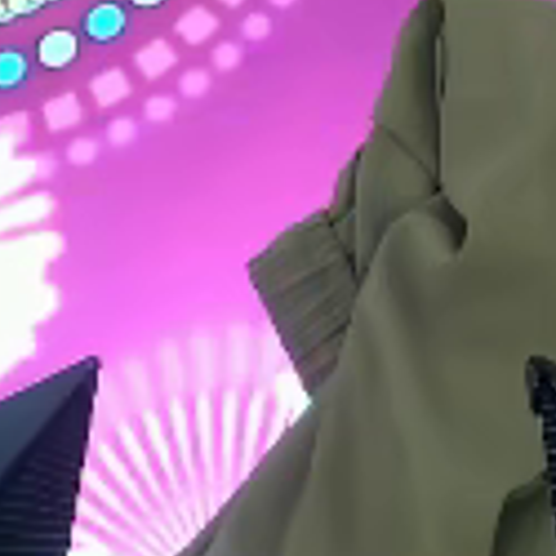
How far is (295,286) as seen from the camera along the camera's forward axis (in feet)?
1.88

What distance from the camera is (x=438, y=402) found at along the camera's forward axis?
1.574 ft

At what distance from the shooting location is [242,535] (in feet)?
1.69

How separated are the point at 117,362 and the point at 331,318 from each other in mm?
124

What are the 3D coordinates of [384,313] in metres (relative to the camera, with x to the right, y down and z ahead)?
(0.049, 0.016, 0.493)

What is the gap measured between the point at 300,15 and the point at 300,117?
0.219 feet

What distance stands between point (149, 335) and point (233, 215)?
82 mm

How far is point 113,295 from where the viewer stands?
0.61m

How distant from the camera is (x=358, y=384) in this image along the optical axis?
19.79 inches

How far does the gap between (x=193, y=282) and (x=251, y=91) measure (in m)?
0.12

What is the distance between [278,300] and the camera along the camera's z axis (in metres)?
0.57

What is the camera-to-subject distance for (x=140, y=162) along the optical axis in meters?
0.63

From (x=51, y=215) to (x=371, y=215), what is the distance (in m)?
0.20

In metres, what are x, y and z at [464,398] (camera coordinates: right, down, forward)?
(0.083, 0.053, 0.476)

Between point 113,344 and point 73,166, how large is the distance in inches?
4.49

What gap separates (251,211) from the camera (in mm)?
601

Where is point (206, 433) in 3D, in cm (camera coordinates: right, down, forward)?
(-3.8, 8.2, 57.2)

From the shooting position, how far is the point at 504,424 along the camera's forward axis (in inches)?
18.49
